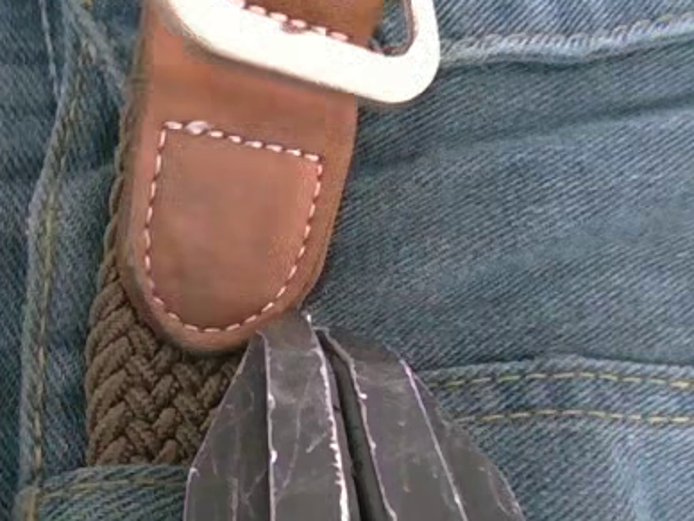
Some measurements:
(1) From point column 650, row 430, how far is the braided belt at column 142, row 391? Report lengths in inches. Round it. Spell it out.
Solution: Three inches
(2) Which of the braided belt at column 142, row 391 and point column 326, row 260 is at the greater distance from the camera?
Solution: Point column 326, row 260
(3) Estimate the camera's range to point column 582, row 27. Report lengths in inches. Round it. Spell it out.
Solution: Five inches
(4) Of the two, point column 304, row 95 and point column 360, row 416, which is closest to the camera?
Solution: Point column 360, row 416
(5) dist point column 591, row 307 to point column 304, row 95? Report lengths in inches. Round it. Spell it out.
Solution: Two inches
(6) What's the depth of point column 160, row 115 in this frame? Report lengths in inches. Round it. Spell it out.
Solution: Four inches
